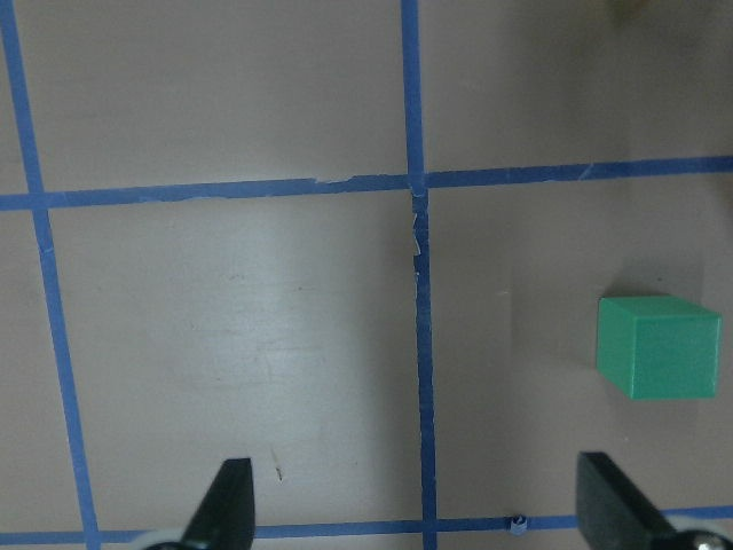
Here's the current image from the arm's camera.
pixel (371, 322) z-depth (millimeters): 347
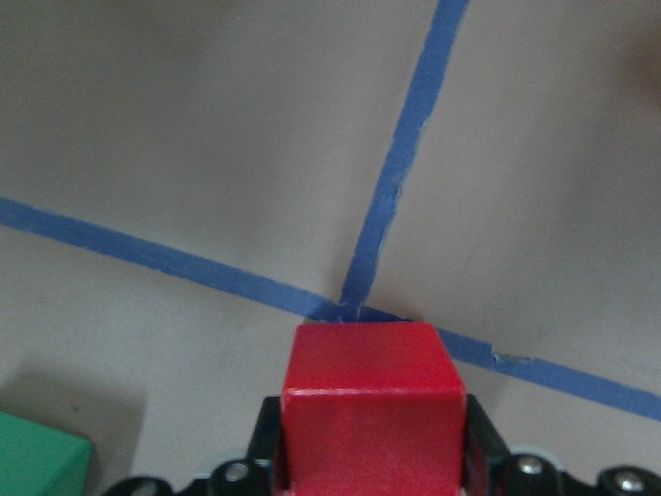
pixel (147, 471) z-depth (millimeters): 195
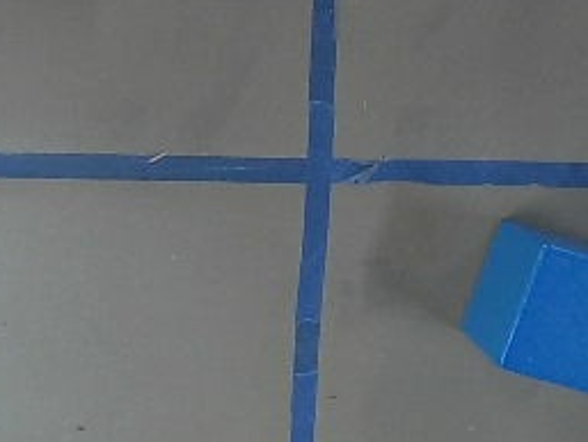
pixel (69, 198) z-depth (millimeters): 415
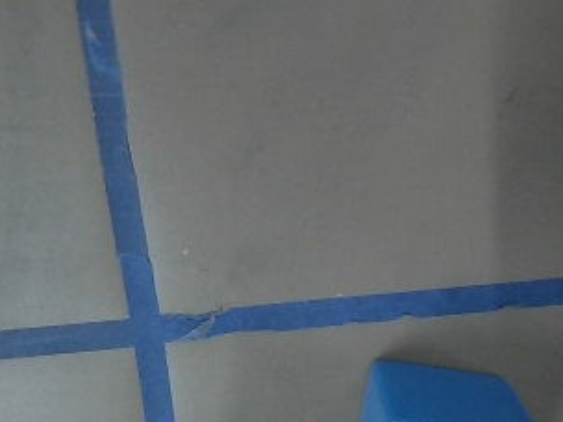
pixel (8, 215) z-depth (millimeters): 281
